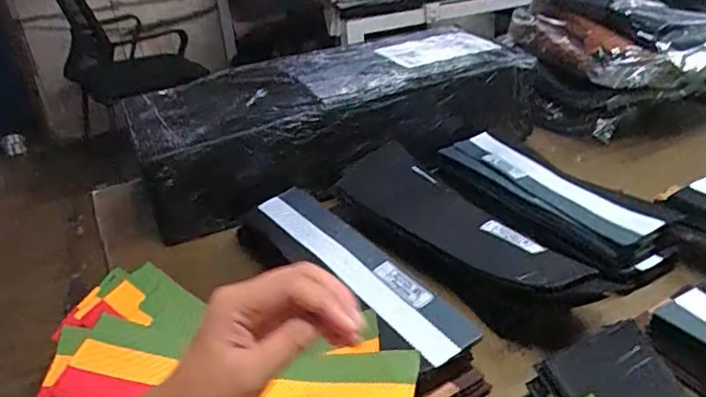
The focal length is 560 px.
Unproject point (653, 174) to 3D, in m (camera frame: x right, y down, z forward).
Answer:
(0.481, -0.039, 0.899)

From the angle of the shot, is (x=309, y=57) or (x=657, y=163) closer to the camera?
(x=309, y=57)

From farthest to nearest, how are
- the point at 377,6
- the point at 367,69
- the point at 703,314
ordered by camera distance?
the point at 377,6 → the point at 367,69 → the point at 703,314

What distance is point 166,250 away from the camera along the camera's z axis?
0.661 meters

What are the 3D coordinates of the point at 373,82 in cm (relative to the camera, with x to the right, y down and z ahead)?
(2.5, -14.1, 68.1)

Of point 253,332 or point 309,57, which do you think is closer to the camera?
point 253,332

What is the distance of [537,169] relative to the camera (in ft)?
1.969

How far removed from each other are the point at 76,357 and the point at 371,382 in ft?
0.824

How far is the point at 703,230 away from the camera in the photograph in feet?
1.599

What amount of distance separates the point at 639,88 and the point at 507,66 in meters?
0.162

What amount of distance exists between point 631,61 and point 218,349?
0.623 metres

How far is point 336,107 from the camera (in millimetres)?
655

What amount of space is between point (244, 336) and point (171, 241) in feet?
1.274

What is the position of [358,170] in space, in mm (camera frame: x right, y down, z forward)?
(7, -33, 659)

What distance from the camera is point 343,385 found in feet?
1.330

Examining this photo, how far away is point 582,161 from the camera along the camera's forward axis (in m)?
0.798

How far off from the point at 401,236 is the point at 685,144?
0.557 meters

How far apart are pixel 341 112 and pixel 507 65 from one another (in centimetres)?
22.6

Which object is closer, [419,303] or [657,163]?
[419,303]

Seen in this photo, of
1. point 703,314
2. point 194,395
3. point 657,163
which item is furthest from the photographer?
point 657,163

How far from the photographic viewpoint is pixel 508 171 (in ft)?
2.067

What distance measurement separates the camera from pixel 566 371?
40.2 cm

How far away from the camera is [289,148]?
65.5 cm
